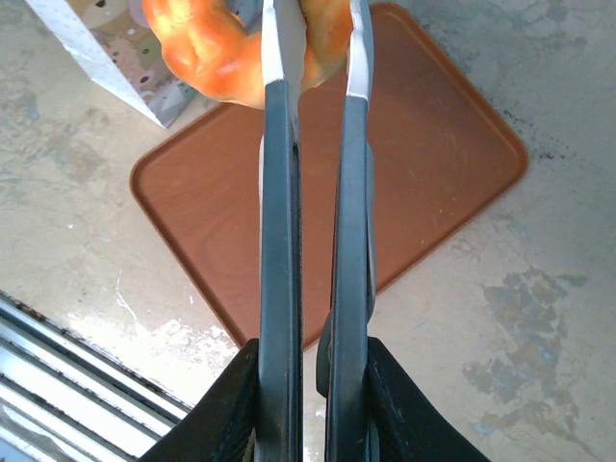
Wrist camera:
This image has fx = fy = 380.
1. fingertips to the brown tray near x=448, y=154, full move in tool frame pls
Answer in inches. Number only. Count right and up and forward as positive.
(6.0, -2.0, 13.7)
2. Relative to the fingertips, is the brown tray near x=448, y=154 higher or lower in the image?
higher
